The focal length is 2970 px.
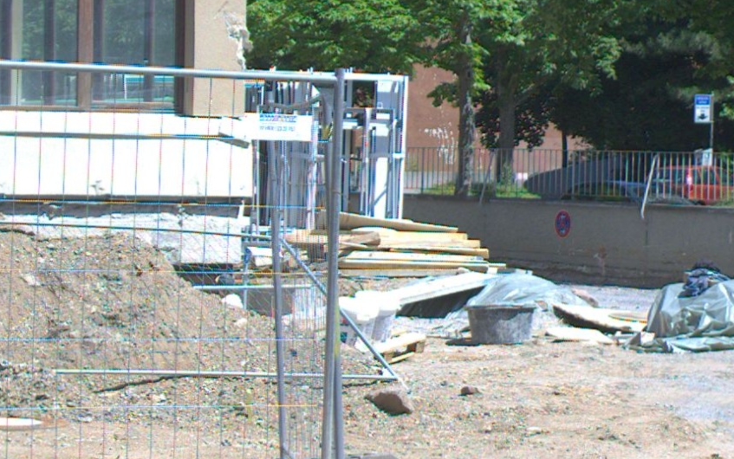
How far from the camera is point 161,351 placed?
20583 millimetres

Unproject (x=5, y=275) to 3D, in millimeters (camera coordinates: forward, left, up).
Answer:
(20848, 2537, -324)

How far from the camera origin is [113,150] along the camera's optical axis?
1291 inches

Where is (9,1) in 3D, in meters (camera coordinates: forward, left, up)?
(32.33, 3.90, 2.47)

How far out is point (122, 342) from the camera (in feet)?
67.5

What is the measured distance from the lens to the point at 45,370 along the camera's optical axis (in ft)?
61.7

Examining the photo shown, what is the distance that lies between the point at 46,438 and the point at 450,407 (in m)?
3.99

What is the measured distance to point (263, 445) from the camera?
1689 cm

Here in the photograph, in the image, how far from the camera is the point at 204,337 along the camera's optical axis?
20.9 m

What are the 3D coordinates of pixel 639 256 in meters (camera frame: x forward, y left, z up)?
(42.65, -3.92, -0.39)

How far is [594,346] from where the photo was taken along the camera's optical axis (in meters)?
27.0

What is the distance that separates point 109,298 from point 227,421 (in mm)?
3103

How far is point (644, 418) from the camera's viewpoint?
20330 millimetres

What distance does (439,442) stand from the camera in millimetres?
17647
